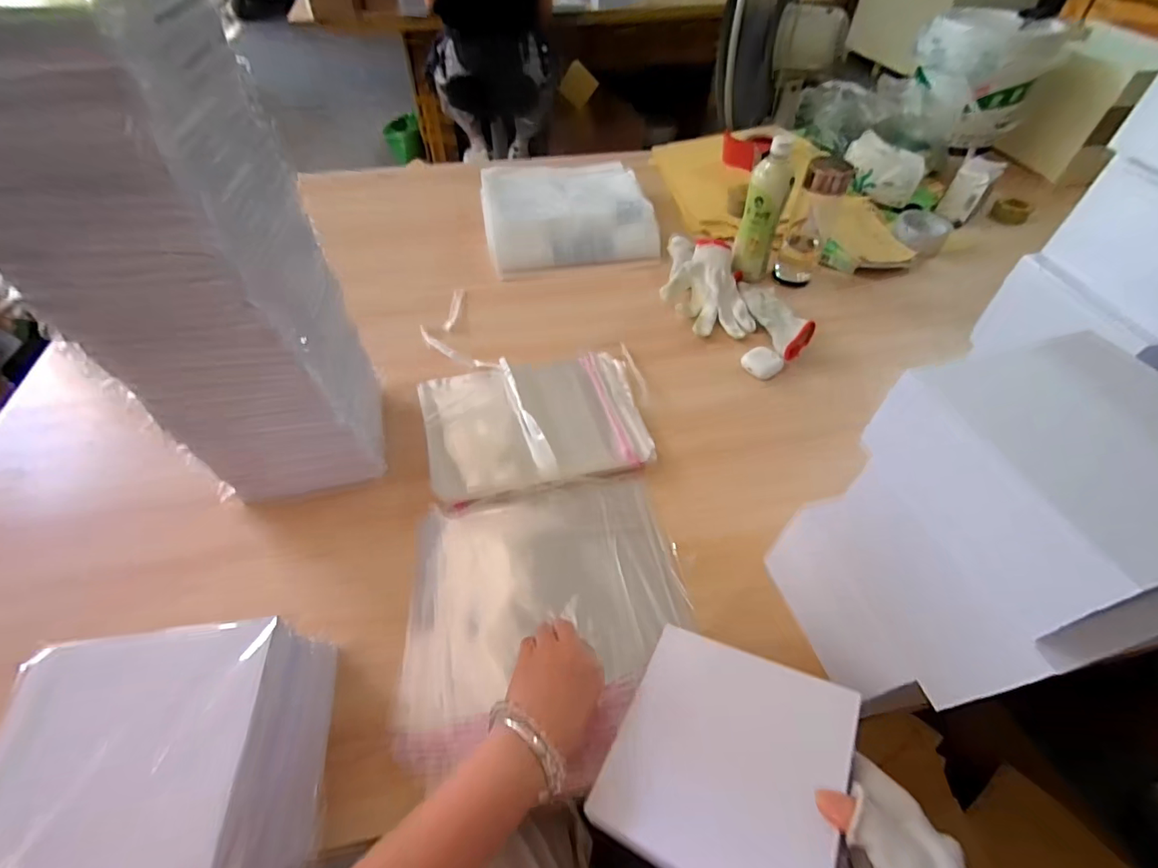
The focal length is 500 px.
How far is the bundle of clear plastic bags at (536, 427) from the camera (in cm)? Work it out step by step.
Endpoints: (426, 445), (636, 403)
Real size ~ 26.9 cm
Apparent size = sqrt((636 - 426)**2 + (445 - 403)**2) = 214 px
Depth = focal length * real size / apparent size = 500 * 26.9 / 214 = 62.9 cm
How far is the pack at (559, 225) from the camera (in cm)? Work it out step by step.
Endpoints: (483, 221), (652, 204)
Real size ~ 32.3 cm
Apparent size = sqrt((652 - 483)**2 + (221 - 204)**2) = 170 px
Depth = focal length * real size / apparent size = 500 * 32.3 / 170 = 95.0 cm
